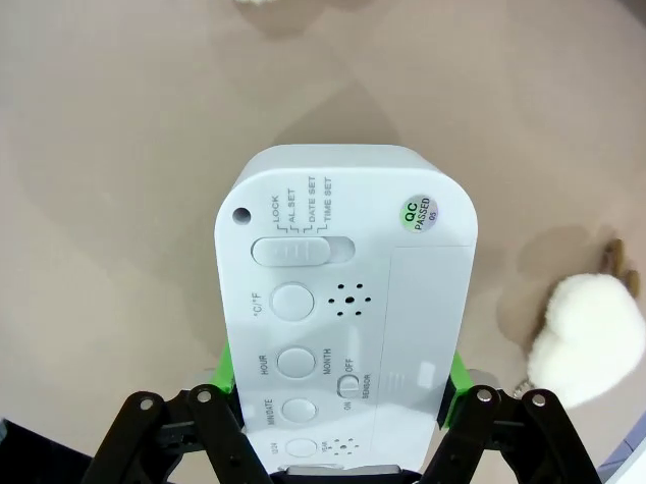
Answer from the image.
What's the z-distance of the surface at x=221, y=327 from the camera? 162 mm, roughly.
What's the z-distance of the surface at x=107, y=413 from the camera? 179 mm, roughly.
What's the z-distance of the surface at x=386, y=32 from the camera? 122 mm, roughly.
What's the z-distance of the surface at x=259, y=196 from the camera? 82 mm, roughly.
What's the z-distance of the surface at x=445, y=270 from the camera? 91 mm, roughly.
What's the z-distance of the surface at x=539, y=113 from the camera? 135 mm, roughly.
